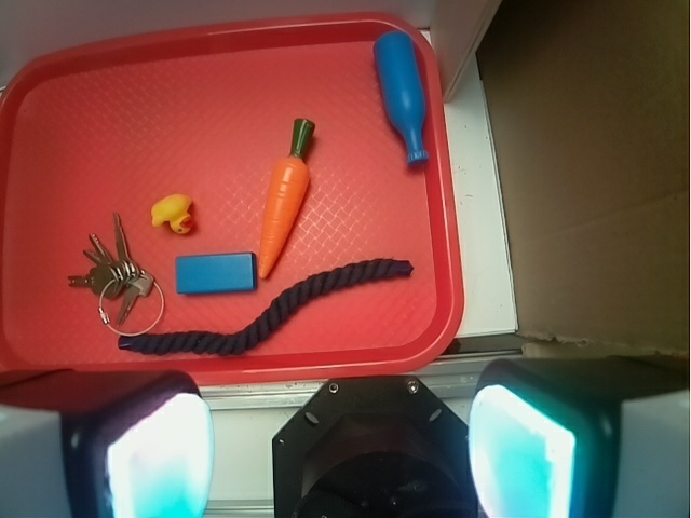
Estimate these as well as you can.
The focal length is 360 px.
[request] How far away from the viewer does the orange toy carrot located at (x=283, y=200) sit, in centimeters?
[reply] It's about 27.2 cm away.
[request] Estimate, in the real 3D scene, the distance from the orange toy carrot located at (x=283, y=200) to the red tray located at (x=66, y=119). Give it in centimeters.
[reply] They're about 22.1 cm apart.
[request] From where this photo was taken, how far away is the red tray located at (x=66, y=119), in centimeters?
[reply] I'd say 30.3 cm.
[request] I'm trying to figure out if the cardboard wall located at (x=595, y=163) or the blue bottle located at (x=403, y=91) is closer to the camera. Which?
[reply] Going with the cardboard wall.
